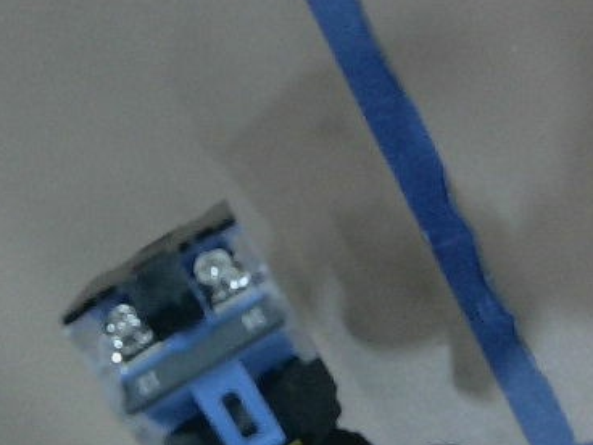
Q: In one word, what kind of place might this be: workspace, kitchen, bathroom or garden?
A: workspace
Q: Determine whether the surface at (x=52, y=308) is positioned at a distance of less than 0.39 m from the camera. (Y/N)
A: Y.
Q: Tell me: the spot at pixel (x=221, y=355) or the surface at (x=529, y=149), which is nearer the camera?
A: spot at pixel (x=221, y=355)
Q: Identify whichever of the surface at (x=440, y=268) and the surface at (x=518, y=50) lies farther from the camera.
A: surface at (x=440, y=268)
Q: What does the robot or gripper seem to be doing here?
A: handling an electrical component
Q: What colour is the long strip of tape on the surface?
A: blue
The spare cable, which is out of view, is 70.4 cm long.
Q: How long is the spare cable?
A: 70.4 cm
